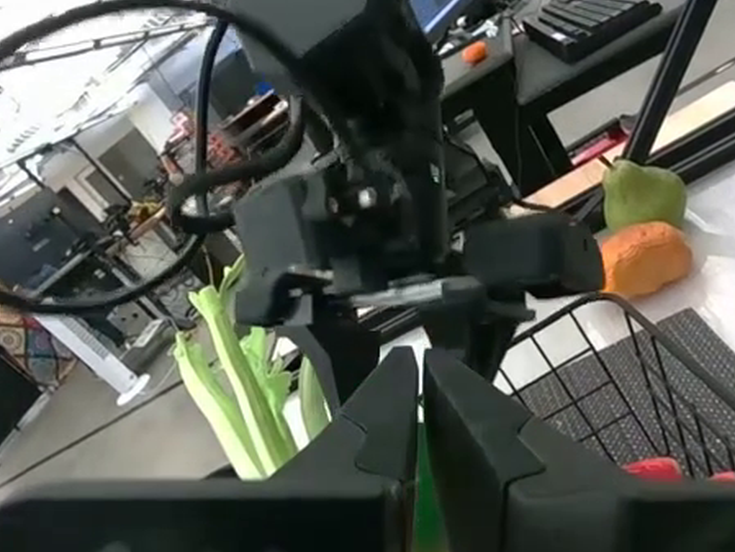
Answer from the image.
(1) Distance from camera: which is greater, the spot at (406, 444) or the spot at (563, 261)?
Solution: the spot at (563, 261)
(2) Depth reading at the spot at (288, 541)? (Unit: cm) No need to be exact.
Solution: 4 centimeters
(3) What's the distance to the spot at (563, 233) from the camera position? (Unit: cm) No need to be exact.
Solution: 20 centimeters
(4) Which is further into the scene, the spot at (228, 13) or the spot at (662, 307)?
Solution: the spot at (662, 307)
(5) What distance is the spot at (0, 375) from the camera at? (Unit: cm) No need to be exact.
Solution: 432 centimeters
